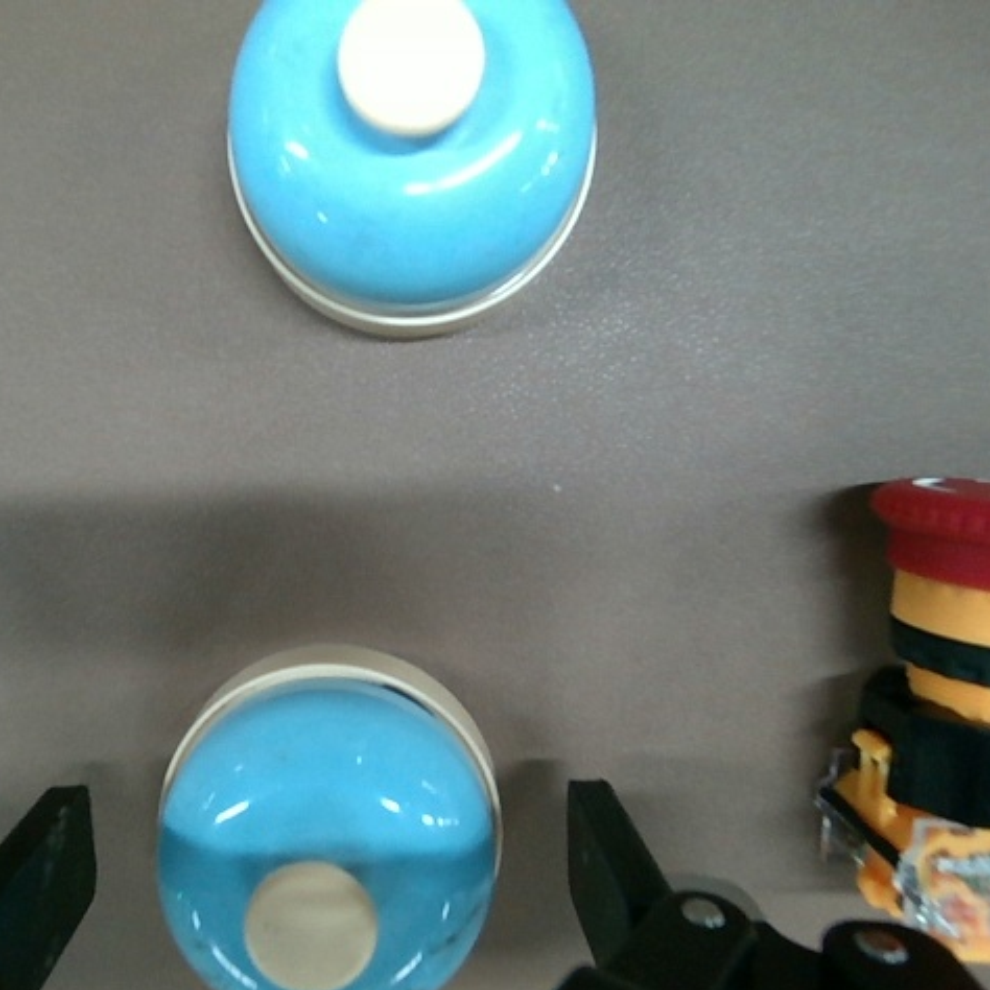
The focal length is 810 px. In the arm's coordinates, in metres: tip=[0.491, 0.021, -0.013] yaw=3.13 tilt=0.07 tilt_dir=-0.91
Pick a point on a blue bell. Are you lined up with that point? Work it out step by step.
Blue bell: at (331, 836)
Spot straight below the gripper: (329, 798)
Offset right in the image ≈ 0.004 m
Offset up in the image ≈ 0.012 m (measured in the arm's xy plane; from this camera angle, the point appears below the landing spot)
Image right, in the arm's axes = (cos(yaw), sin(yaw)) = (cos(3.13), sin(3.13)) = (-1.000, 0.012)
Image up, in the arm's axes = (-sin(yaw), cos(yaw)) = (-0.012, -1.000)
Move = offset right * image right + offset up * image up = 0.004 * (-1.000, 0.012) + 0.012 * (-0.012, -1.000) = (-0.004, -0.012) m
New position = tip + move = (0.491, 0.021) + (-0.004, -0.012) = (0.487, 0.009) m
Distance to move = sqrt((-0.004)^2 + (-0.012)^2) = 0.013 m
Lined up (within 0.02 m)? 0.013 < 0.02, so yes
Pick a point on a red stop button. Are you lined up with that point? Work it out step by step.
Red stop button: at (963, 690)
Spot straight below the gripper: (329, 798)
Offset right in the image ≈ 0.106 m
Offset up in the image ≈ 0.030 m
Image right, in the arm's axes = (cos(yaw), sin(yaw)) = (cos(3.13), sin(3.13)) = (-1.000, 0.012)
Image up, in the arm's axes = (-sin(yaw), cos(yaw)) = (-0.012, -1.000)
Move = offset right * image right + offset up * image up = 0.106 * (-1.000, 0.012) + 0.030 * (-0.012, -1.000) = (-0.106, -0.029) m
New position = tip + move = (0.491, 0.021) + (-0.106, -0.029) = (0.385, -0.008) m
Distance to move = sqrt((-0.106)^2 + (-0.029)^2) = 0.110 m
Lined up (within 0.02 m)? 0.110 >= 0.02, so no
